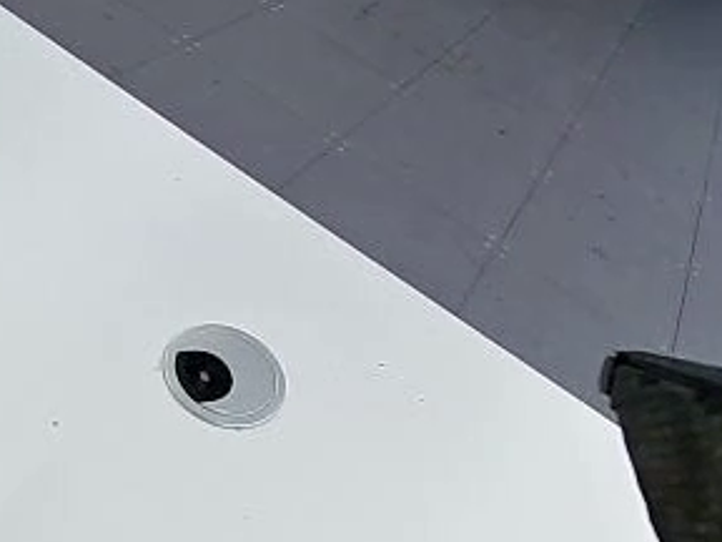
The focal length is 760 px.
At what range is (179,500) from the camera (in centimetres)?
27.7

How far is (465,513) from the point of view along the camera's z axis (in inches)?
13.04

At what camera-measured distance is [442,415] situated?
1.204ft

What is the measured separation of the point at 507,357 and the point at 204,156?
7.92 inches

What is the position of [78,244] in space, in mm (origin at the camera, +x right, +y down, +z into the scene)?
(-132, -12, 345)

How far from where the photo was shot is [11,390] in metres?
0.278

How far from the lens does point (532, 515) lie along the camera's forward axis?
0.346 metres

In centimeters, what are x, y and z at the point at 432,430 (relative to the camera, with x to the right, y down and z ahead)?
(3.3, 7.5, 35.7)

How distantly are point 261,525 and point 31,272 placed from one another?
0.492 feet

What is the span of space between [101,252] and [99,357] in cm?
6.3

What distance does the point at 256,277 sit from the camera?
1.247ft

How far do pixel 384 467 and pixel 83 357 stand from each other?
137mm

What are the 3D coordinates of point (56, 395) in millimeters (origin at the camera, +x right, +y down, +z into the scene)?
(-120, 49, 286)

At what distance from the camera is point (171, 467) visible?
285 mm

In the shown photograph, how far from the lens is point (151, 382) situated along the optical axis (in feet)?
1.013

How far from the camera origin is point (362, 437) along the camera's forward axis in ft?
1.104
